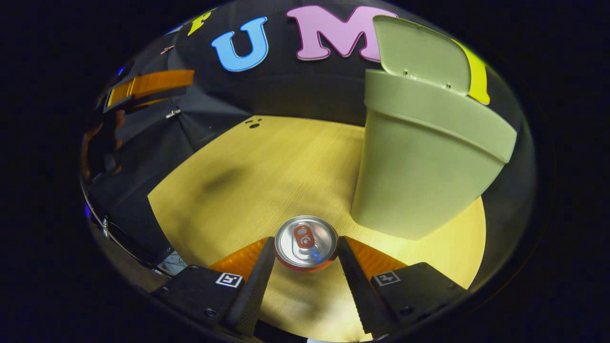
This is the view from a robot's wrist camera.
Q1. From where the camera sits, does the pop can at (x=306, y=243) lie nearer than the wooden desktop at (x=267, y=167)?
(1) Yes
(2) No
A1. 1

Q2. What's the depth of the pale green garbage bin at (x=419, y=162) in this frame?
(1) 21.7 cm
(2) 11.5 cm
(3) 6.1 cm
(4) 41.0 cm
A2. 2

Q3. Is the distance from the camera to the point at (x=214, y=85) smaller than the distance from the camera to the point at (x=227, y=224)?
(1) No
(2) Yes
A3. 1

Q4. Find the distance between the point at (x=207, y=184) and the camera.
(1) 40.0 cm
(2) 85.3 cm
A4. 1

Q5. Report the depth value at the point at (x=273, y=196).
(1) 34.4 cm
(2) 56.3 cm
A5. 1

Q6. Depth of the point at (x=203, y=82) from the viewer?
(1) 56.2 cm
(2) 84.8 cm
(3) 193.5 cm
(4) 128.1 cm
A6. 1

Q7. In this picture, how far from the camera is the point at (x=209, y=224)?
(1) 72.7 cm
(2) 18.8 cm
(3) 46.3 cm
(4) 29.5 cm
A7. 4

Q8. I'd like the distance from the camera to the point at (x=352, y=230).
(1) 10.9 cm
(2) 16.9 cm
(3) 26.1 cm
(4) 40.3 cm
A8. 3

